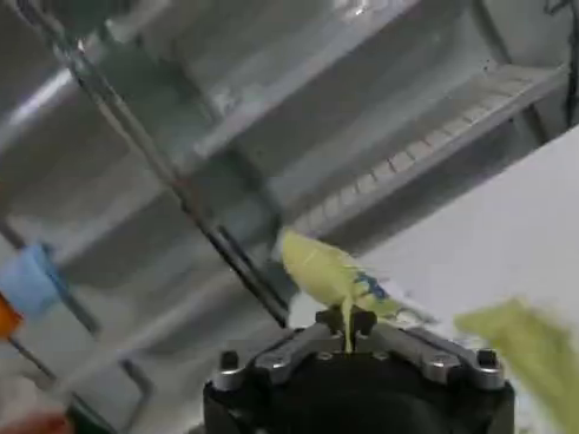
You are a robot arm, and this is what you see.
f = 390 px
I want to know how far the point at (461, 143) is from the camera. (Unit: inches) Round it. 38
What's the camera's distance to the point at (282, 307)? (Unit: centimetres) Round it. 106
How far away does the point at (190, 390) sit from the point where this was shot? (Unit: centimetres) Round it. 162
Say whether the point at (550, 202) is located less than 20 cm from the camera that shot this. nope
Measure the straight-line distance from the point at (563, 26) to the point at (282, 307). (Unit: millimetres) 1220
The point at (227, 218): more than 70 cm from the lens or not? yep
